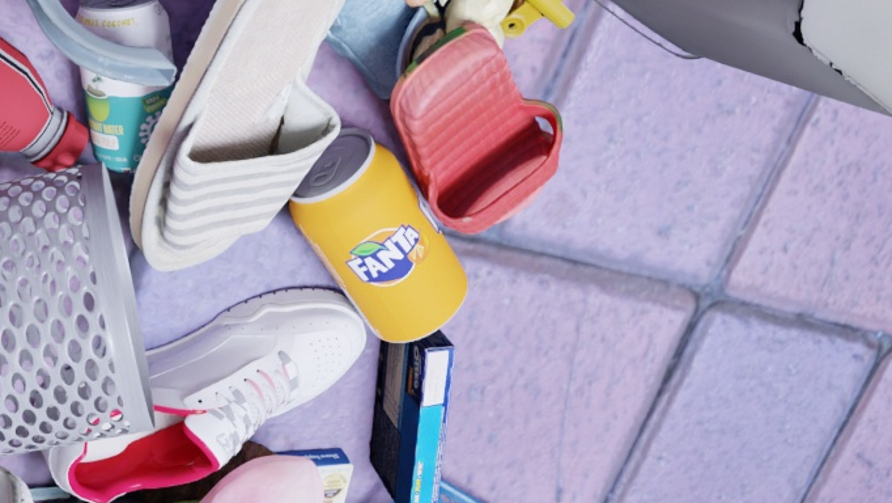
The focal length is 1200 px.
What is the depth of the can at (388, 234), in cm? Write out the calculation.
Opposite edges: (321, 155), (441, 328)
Actual size parallel to the image plane ≈ 14.3 cm
Size in pixels = √((441 − 321)² + (328 − 155)²) = 211 px
Depth = focal length × actual size ÷ size in pixels = 1200 × 14.3 ÷ 211 = 81.3 cm
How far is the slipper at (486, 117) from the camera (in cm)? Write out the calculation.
Opposite edges: (409, 66), (528, 202)
Actual size parallel to the image plane ≈ 11.7 cm
Size in pixels = √((528 − 409)² + (202 − 66)²) = 181 px
Depth = focal length × actual size ÷ size in pixels = 1200 × 11.7 ÷ 181 = 77.6 cm
